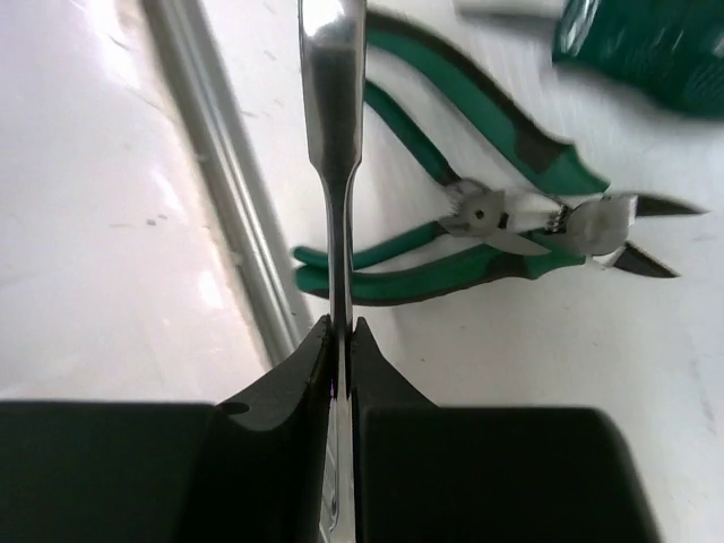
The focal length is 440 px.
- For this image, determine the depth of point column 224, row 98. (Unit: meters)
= 0.218
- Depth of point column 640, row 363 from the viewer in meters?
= 0.159
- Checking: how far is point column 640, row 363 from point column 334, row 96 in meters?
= 0.143
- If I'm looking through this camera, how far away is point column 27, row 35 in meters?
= 0.275
